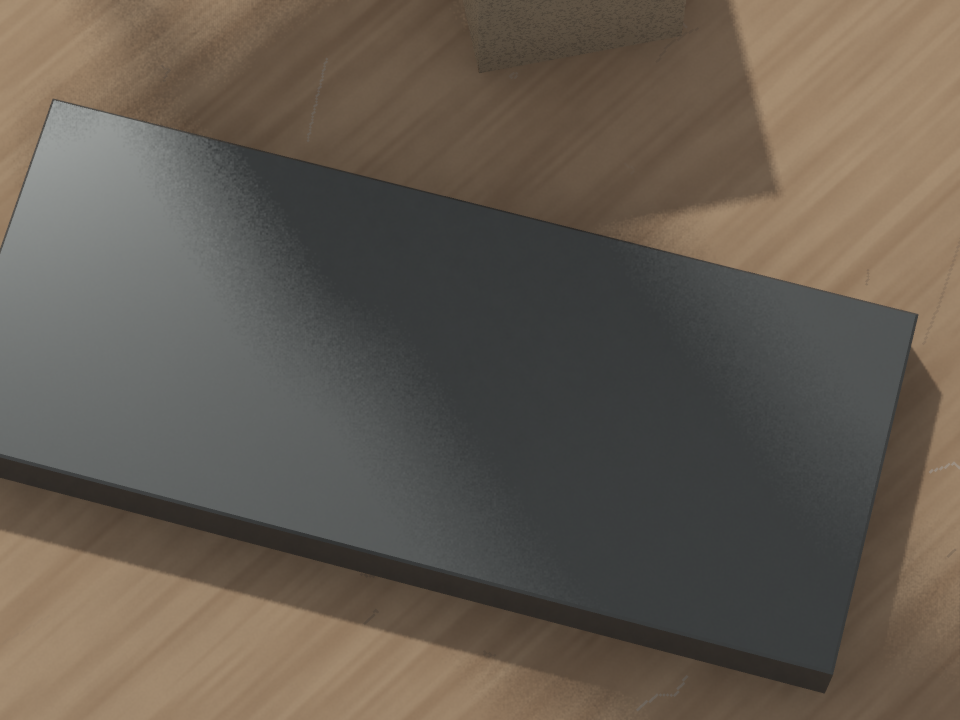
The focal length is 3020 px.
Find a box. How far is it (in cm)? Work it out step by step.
Position in the image: (444, 393)
Opposite edges: (387, 578), (480, 205)
Apparent span = sqrt((480 - 387)**2 + (578 - 205)**2) = 384 px
Physical span ~ 10.8 cm
Distance from the camera = focal length * physical span / apparent span = 3020 * 10.8 / 384 = 84.9 cm
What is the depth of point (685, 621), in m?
0.81
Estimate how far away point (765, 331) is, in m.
0.84
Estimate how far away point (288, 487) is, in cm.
82.2
